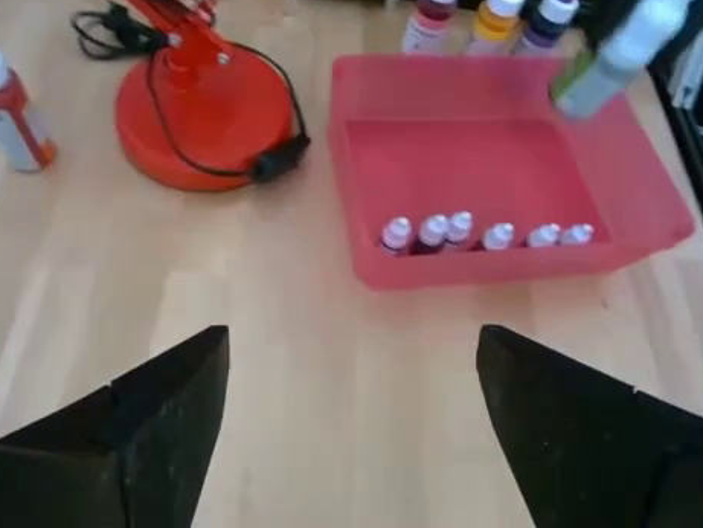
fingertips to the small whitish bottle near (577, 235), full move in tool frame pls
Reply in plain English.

In the gripper frame, the offset from the fingertips to the small whitish bottle near (577, 235) is 19.1 centimeters to the right, 5.6 centimeters down and 26.2 centimeters forward.

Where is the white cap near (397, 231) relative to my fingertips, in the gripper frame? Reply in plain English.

The fingertips will meet the white cap near (397, 231) after a gripper-frame move of 5.0 centimeters to the right, 4.8 centimeters down and 24.6 centimeters forward.

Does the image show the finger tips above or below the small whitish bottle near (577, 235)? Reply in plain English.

The finger tips appear below the small whitish bottle near (577, 235) in the image.

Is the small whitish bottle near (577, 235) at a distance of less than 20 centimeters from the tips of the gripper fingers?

no

